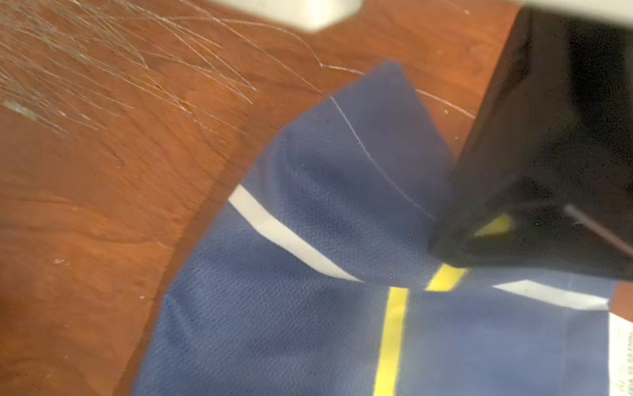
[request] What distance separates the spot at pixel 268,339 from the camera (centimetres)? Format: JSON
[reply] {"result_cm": 18.3}
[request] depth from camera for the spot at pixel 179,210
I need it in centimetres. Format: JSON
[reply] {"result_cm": 20.4}
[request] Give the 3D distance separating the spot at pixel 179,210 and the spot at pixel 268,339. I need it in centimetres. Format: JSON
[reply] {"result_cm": 7.0}
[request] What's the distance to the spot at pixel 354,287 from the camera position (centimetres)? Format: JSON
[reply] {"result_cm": 19.1}
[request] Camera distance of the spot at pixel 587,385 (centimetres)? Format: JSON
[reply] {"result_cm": 17.3}
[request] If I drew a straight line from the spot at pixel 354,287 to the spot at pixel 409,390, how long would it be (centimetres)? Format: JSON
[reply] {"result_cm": 4.9}
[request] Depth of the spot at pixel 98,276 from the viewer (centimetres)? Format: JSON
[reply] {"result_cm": 19.3}
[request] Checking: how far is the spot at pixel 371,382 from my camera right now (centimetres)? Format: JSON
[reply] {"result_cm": 17.6}
